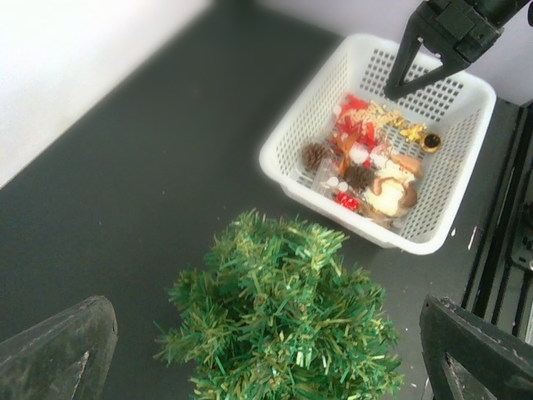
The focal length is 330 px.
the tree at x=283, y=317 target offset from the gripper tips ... right by 0.7 centimetres / down by 5.7 centimetres / forward by 5.7 centimetres
